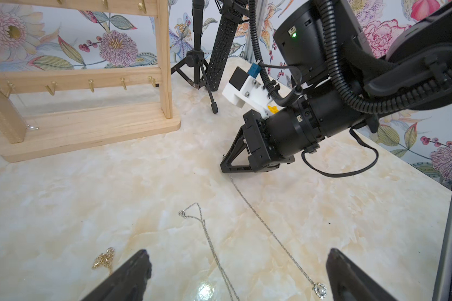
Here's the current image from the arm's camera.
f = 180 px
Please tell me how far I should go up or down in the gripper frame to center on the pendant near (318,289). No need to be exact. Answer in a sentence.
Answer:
You'd move 136 mm down.
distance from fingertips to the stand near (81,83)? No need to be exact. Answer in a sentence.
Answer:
I estimate 310 mm.
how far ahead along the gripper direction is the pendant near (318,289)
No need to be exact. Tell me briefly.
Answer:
61 mm along the approach axis.
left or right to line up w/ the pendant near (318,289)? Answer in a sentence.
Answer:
For the pendant near (318,289), it's right.
